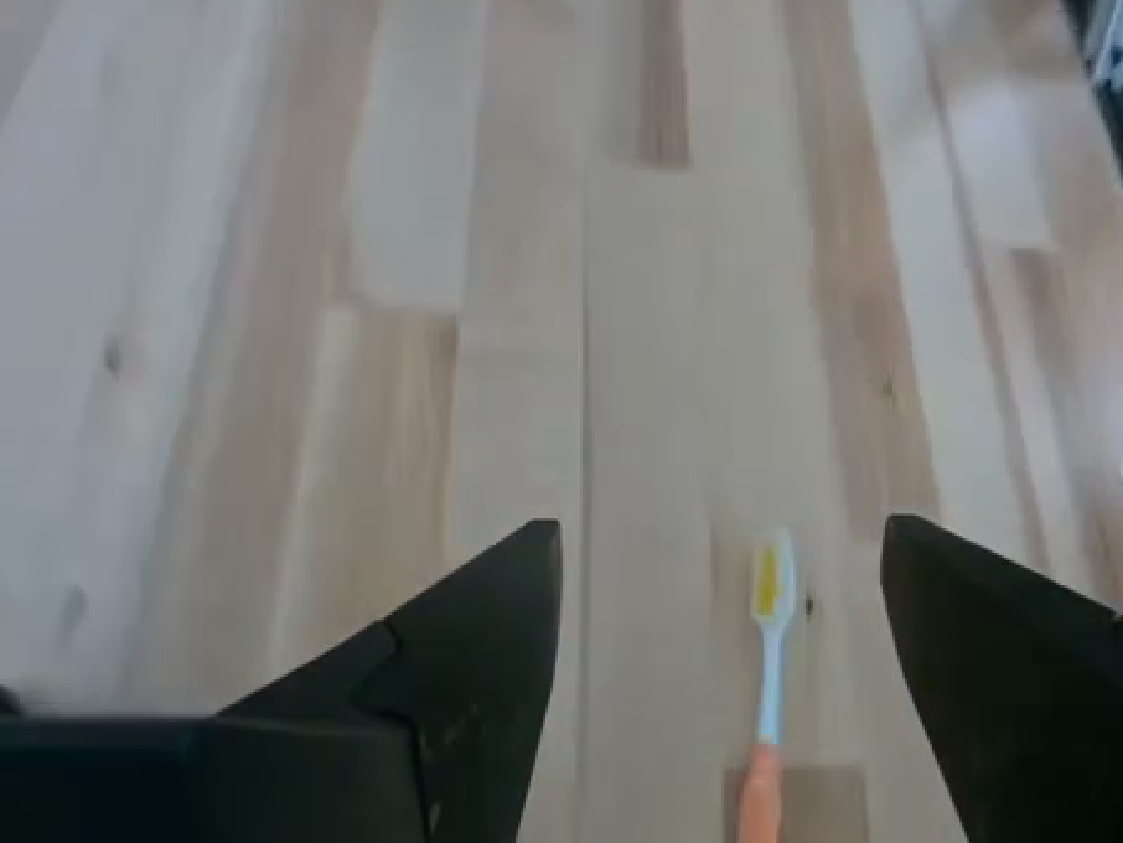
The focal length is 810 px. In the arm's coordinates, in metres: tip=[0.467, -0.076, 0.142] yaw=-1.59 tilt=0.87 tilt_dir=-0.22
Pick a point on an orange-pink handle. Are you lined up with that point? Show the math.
Orange-pink handle: pixel (762, 784)
Where the gripper would land if it went straight down: (584, 703)
Gap right in the picture ≈ 0.055 m
Gap up in the picture ≈ -0.022 m
Picture right, in the arm's axes = (cos(yaw), sin(yaw)) = (cos(-1.59), sin(-1.59)) = (-0.019, -1.000)
Picture up, in the arm's axes = (-sin(yaw), cos(yaw)) = (1.000, -0.019)
Move = gap right × picture right + gap up × picture up = 0.055 × (-0.019, -1.000) + (-0.022) × (1.000, -0.019) = (-0.023, -0.055) m
Goal = tip + move = (0.467, -0.076) + (-0.023, -0.055) = (0.444, -0.131) m
Distance to move = √((-0.023)² + (-0.055)²) = 0.060 m
Lined up (within 0.02 m)? 0.060 ≥ 0.02, so no
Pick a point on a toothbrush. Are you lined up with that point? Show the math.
Toothbrush: pixel (772, 598)
Where the gripper would land if it went straight down: (584, 703)
Gap right in the picture ≈ 0.061 m
Gap up in the picture ≈ 0.034 m
Picture right, in the arm's axes = (cos(yaw), sin(yaw)) = (cos(-1.59), sin(-1.59)) = (-0.019, -1.000)
Picture up, in the arm's axes = (-sin(yaw), cos(yaw)) = (1.000, -0.019)
Move = gap right × picture right + gap up × picture up = 0.061 × (-0.019, -1.000) + 0.034 × (1.000, -0.019) = (0.033, -0.062) m
Goal = tip + move = (0.467, -0.076) + (0.033, -0.062) = (0.500, -0.138) m
Distance to move = √(0.033² + (-0.062)²) = 0.070 m
Lined up (within 0.02 m)? 0.070 ≥ 0.02, so no
